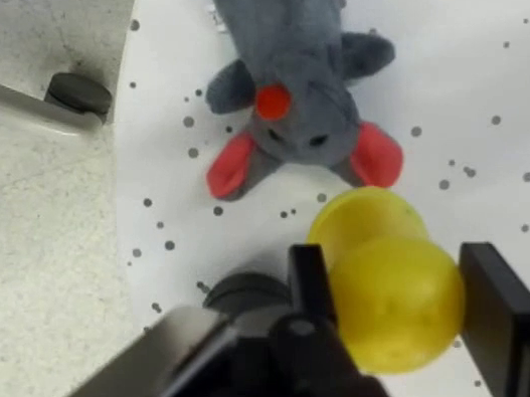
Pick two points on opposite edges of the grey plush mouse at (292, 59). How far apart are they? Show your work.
Real size ≈ 4.4 cm
Edge pixels: (229, 65), (394, 52)
Size in the image = √((394 - 229)² + (65 - 52)²) = 166 px
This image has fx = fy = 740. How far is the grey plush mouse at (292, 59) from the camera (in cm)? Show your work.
Depth = focal length · real size / size in the image = 740 · 4.4 / 166 = 19.6 cm
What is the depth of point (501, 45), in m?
0.207
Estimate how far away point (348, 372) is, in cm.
10.9
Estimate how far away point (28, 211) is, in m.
0.816
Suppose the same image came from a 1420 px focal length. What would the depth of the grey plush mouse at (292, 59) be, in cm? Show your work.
Depth = focal length · real size / size in the image = 1420 · 4.4 / 166 = 37.6 cm
